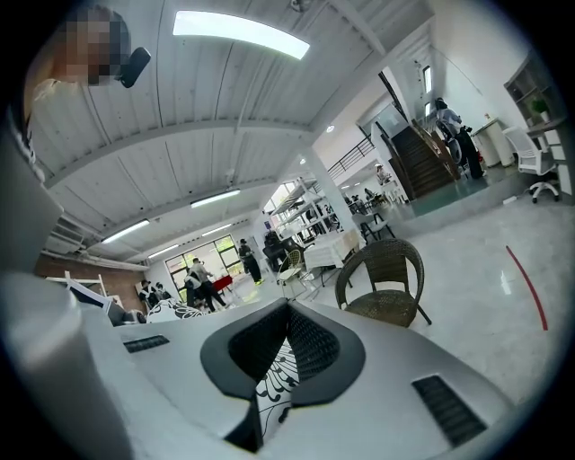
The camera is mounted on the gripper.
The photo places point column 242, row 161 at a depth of 263 cm.
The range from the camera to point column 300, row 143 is 280 cm.
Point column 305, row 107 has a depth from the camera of 192 cm.
